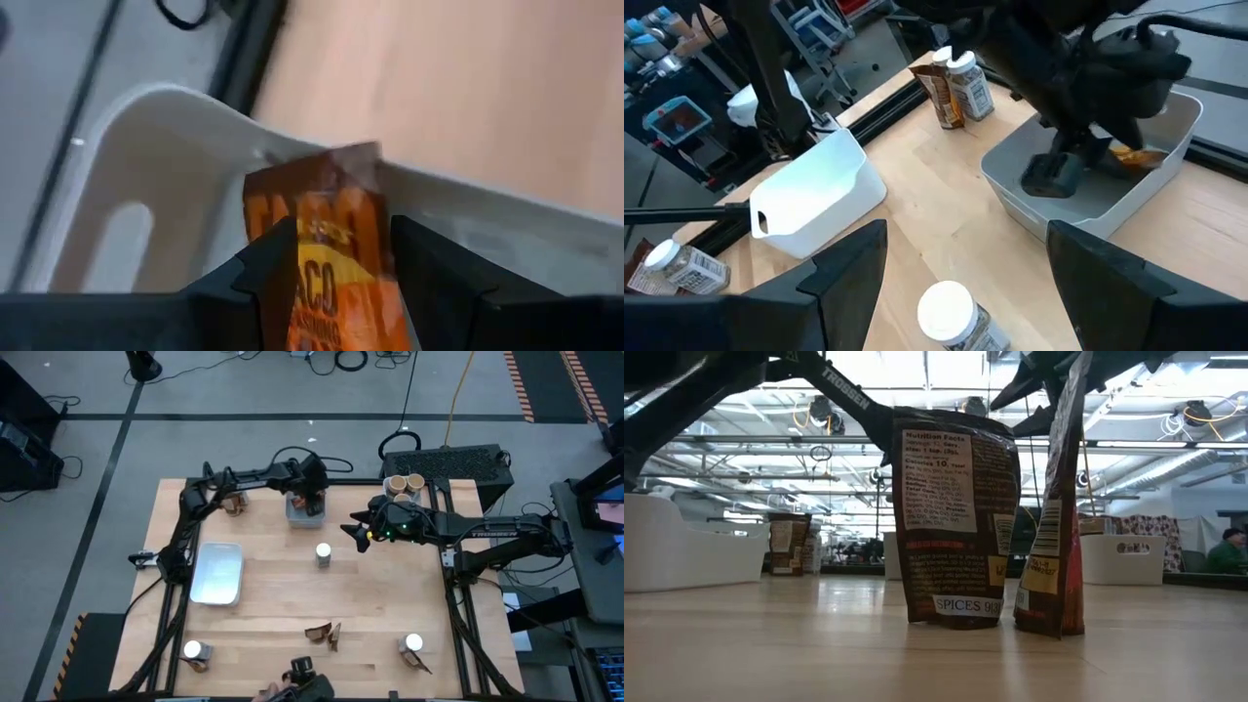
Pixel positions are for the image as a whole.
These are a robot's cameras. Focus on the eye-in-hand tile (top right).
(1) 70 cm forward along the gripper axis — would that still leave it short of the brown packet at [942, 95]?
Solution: nope
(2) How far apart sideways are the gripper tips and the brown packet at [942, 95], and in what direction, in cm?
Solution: left 0.4
